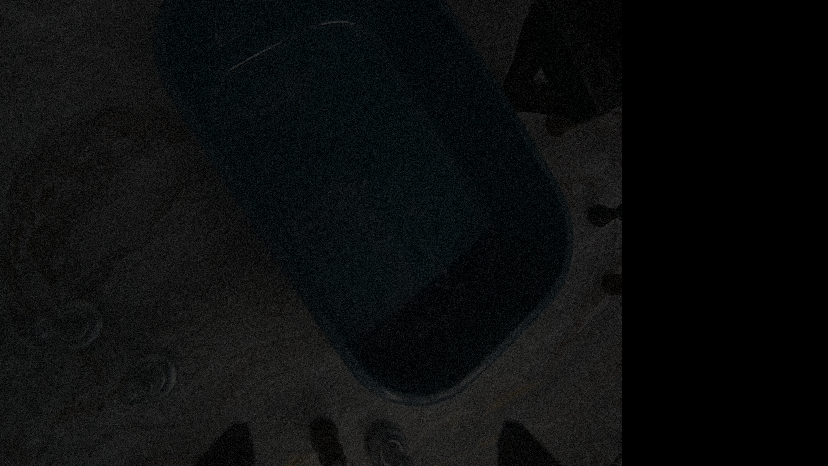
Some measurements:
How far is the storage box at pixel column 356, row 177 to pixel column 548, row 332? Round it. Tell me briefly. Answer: Approximately 19 cm.
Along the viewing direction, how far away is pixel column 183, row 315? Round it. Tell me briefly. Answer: Somewhere near 23 cm.
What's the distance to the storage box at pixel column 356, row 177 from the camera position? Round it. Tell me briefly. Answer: 25 cm, roughly.
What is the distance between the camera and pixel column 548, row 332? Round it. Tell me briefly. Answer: 25 cm or so.
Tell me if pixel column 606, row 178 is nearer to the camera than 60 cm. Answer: Yes.
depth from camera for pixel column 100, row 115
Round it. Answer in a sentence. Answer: Its depth is about 24 cm.
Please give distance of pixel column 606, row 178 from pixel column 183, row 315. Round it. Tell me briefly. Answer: Around 35 cm.
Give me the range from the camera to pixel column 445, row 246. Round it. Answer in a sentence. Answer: I'd say 25 cm.
